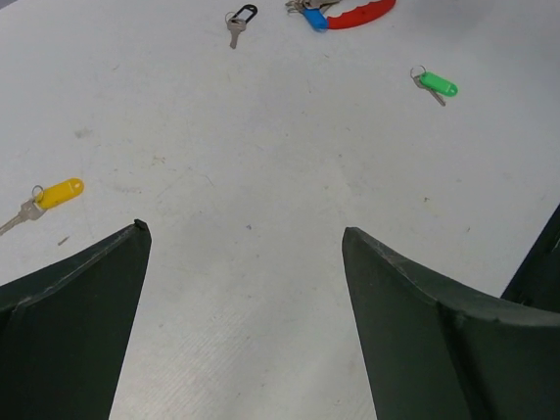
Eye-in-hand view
Input: my fingertips and the yellow key seen at (59, 194), less than 10 cm apart?
Output: no
Input: Distance from the end of the fingers to the green key seen at (429, 79), please. Give it in cm.
Output: about 42.3 cm
Input: Please report the left/right offset of the bare silver key seen at (30, 211) from the gripper. Give it in cm.
Output: 23.0 cm left
Input: By how much should the gripper move forward to bring its tips level with the bare silver key seen at (30, 211) in cm?
Output: about 14.6 cm
